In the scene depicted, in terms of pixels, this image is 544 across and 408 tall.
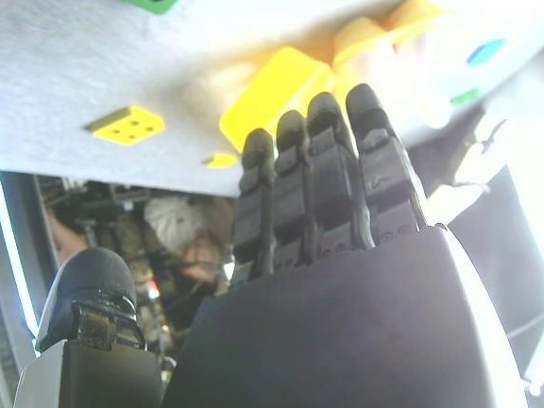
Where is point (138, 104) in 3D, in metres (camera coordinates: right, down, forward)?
(-0.103, -0.077, 0.246)

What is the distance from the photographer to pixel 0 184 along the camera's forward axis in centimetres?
40.2

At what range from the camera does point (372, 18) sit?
236 millimetres

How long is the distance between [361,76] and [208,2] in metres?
0.112

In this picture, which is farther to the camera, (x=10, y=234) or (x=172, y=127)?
(x=10, y=234)

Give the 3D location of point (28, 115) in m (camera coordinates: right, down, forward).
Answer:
(-0.163, -0.059, 0.213)

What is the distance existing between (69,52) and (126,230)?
1.331 m

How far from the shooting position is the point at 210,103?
281 millimetres

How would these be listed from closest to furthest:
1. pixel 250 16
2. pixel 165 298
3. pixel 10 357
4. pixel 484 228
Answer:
1. pixel 250 16
2. pixel 10 357
3. pixel 484 228
4. pixel 165 298

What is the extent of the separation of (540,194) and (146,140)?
0.705 meters

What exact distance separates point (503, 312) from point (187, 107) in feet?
2.388

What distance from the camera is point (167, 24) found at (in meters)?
0.181

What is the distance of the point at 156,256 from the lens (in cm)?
144.1

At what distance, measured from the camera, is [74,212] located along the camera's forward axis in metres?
0.858

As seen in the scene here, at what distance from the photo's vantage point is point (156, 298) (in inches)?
57.03

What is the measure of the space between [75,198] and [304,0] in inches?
35.54

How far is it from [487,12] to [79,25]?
334 millimetres

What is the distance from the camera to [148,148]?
32.8 centimetres

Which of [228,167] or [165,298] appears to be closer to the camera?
[228,167]

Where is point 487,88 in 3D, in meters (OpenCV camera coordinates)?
(0.376, -0.202, 0.537)

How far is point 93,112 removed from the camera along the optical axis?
0.237 metres

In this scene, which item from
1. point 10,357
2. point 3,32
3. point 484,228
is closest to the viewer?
point 3,32

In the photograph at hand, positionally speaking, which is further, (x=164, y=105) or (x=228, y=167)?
(x=228, y=167)
